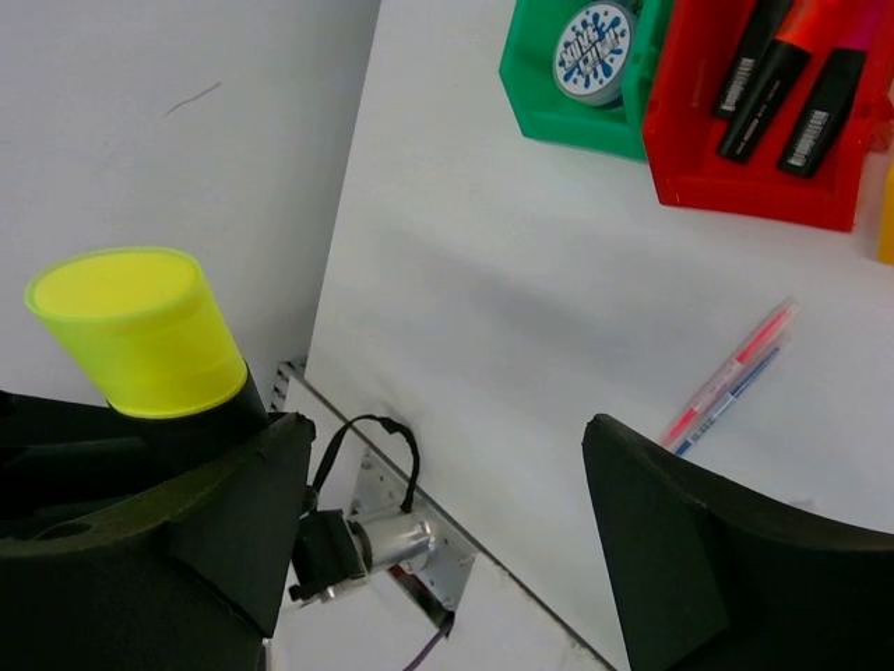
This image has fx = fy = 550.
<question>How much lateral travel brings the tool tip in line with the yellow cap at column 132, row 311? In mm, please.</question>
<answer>48 millimetres to the left</answer>
